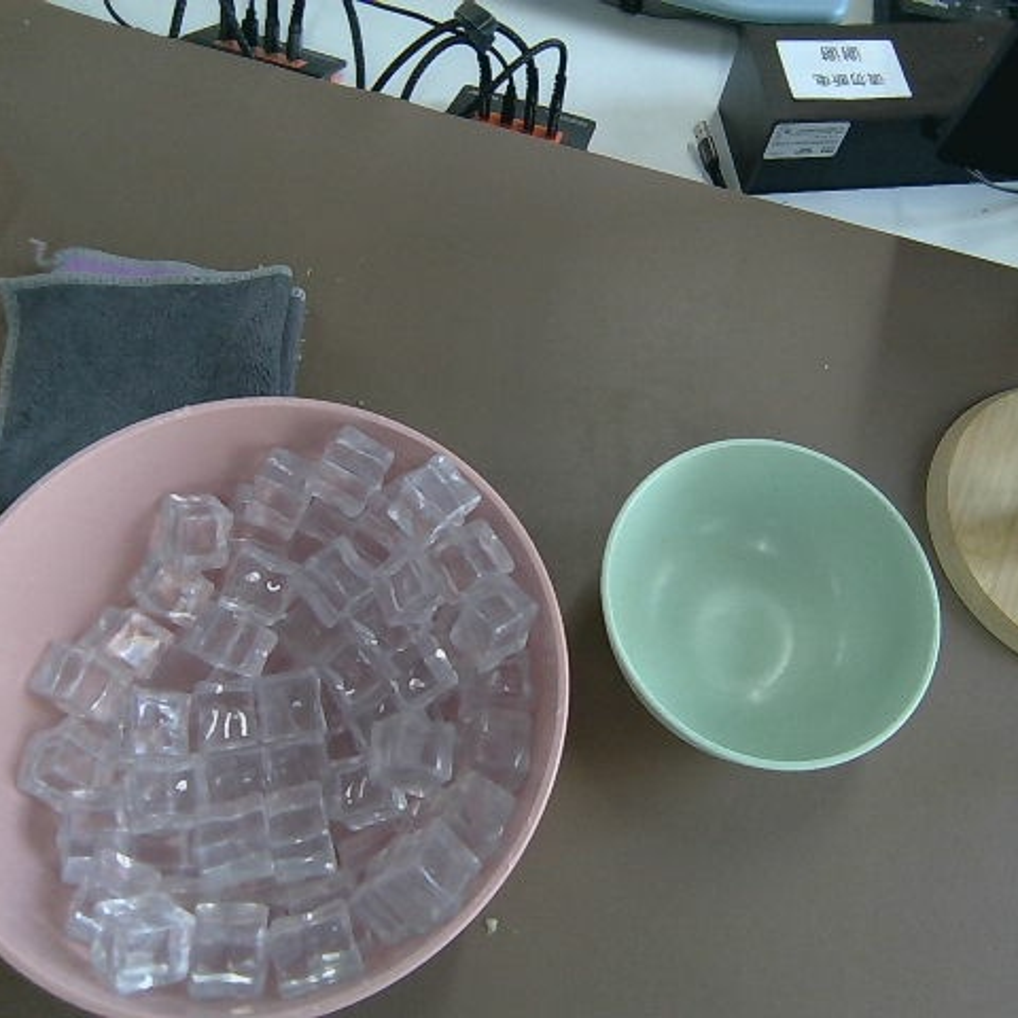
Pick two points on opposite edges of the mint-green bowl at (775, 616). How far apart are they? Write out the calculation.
Physical size ≈ 13.4 cm
Edge pixels: (603, 604), (938, 604)
Apparent size = 938 - 603 = 335 px
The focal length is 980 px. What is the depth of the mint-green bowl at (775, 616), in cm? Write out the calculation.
Distance from the camera = focal length × physical size / apparent size = 980 × 13.4 / 335 = 39.2 cm
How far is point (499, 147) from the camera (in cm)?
52.6
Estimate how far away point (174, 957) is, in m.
0.292
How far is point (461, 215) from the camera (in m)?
0.506
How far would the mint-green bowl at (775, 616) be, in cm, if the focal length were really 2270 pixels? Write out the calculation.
Distance from the camera = focal length × physical size / apparent size = 2270 × 13.4 / 335 = 90.8 cm
